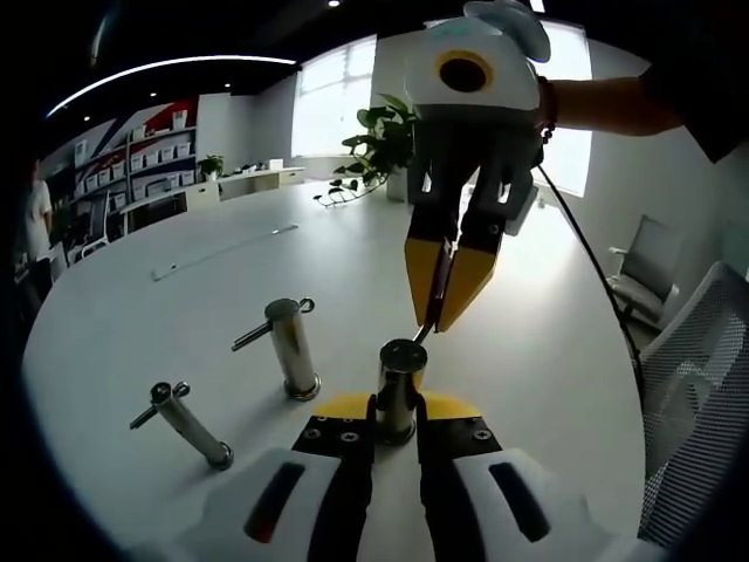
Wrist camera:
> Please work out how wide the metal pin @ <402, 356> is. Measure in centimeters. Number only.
1.7
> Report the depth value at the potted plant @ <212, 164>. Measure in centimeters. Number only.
224.3
